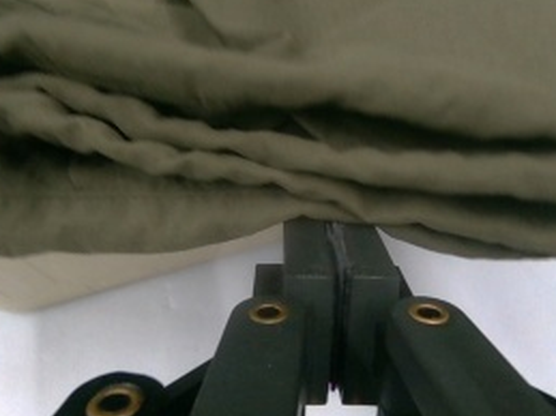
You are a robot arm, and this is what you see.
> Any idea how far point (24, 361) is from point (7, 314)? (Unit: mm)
around 28 millimeters
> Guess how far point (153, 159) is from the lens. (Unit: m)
around 0.094 meters
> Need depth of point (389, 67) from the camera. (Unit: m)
around 0.097 meters
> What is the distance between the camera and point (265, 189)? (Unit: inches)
around 4.0 inches
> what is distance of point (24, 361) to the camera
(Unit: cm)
around 20.7 centimeters
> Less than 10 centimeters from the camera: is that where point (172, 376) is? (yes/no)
no
